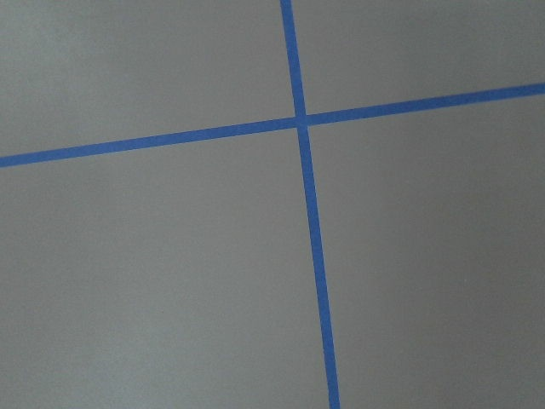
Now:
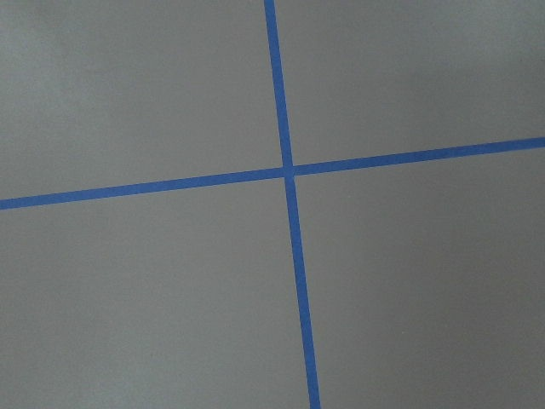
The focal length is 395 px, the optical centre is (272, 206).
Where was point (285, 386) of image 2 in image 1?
[301, 342]
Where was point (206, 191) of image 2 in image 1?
[214, 144]
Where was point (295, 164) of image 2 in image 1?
[308, 113]
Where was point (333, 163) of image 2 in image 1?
[348, 111]
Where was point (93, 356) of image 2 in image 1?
[104, 316]
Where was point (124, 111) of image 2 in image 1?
[124, 59]
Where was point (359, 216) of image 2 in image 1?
[376, 168]
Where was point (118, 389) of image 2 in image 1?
[131, 348]
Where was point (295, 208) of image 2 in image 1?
[309, 160]
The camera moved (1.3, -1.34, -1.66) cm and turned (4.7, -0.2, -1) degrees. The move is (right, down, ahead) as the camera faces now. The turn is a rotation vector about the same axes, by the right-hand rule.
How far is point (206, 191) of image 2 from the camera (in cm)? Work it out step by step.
In image 1: (214, 144)
Lens distortion: small
Without the rotation = (214, 144) rotated by (-4.7, 0.2, 1) degrees = (217, 176)
Parallax in y = 176 - 191 = -15 px
Pixels from centre = 176 - 206 = -30 px
Depth = (focal length * move down - pixels from centre * move ahead) / parallax = (395 * (-1.34) - (-30) * (-1.66)) / (-15) = (-529.3 - 49.8) / (-15) = -579.1 / (-15) = 38.6 cm
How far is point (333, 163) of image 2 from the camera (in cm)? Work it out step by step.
In image 1: (348, 111)
Lens distortion: small
Without the rotation = (348, 111) rotated by (-4.7, 0.2, 1) degrees = (350, 146)
Parallax in x = 350 - 333 = 17 px
Pixels from centre = 350 - 272 = 78 px
Depth = (focal length * move right - pixels from centre * move ahead) / parallax = (395 * 1.3 - 78 * (-1.66)) / 17 = (513.5 - (-129.48)) / 17 = 642.98 / 17 = 37.8 cm
